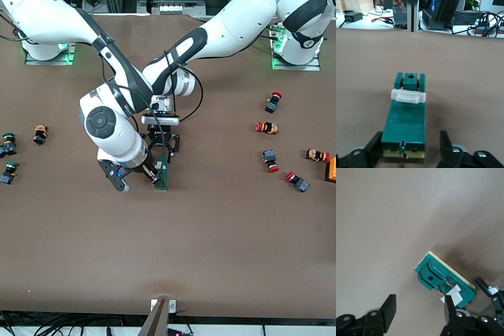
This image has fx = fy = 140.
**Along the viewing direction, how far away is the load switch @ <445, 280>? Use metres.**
0.239

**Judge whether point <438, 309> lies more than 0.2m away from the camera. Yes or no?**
yes

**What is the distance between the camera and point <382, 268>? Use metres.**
0.303

